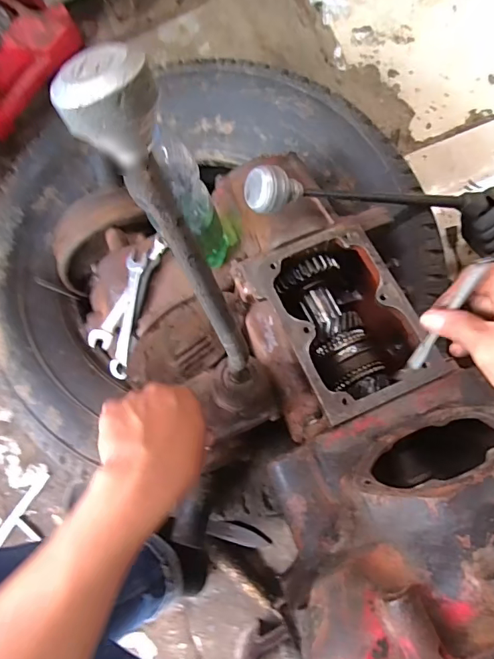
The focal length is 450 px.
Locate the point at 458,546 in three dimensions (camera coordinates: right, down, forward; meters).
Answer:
(0.157, 0.160, 0.333)

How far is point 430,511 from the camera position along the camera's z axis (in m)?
0.36

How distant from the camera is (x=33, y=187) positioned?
712 millimetres

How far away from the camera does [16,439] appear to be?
0.83 meters

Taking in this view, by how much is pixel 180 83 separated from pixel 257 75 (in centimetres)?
11.9

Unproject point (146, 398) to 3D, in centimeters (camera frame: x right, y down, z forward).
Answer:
(-8.5, 5.9, 38.2)

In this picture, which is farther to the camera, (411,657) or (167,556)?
(167,556)

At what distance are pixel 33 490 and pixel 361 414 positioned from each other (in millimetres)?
639

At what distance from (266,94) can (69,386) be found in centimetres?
51.3

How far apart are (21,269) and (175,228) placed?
554 millimetres

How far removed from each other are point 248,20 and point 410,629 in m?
0.96

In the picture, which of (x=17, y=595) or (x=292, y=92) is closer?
(x=17, y=595)

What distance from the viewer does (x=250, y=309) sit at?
539 millimetres

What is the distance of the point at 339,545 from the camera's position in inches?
16.15

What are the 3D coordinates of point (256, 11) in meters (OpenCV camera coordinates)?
(0.018, -0.593, 0.840)

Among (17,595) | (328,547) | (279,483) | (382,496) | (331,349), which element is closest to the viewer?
(17,595)

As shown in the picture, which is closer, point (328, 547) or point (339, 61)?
point (328, 547)

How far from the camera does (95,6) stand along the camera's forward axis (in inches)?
34.33

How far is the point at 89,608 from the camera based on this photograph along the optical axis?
0.28 meters

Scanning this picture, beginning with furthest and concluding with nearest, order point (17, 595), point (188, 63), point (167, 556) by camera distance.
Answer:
1. point (188, 63)
2. point (167, 556)
3. point (17, 595)

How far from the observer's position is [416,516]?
0.36 meters

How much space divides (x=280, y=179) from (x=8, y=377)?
0.48 m

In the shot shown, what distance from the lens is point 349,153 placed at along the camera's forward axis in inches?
24.90
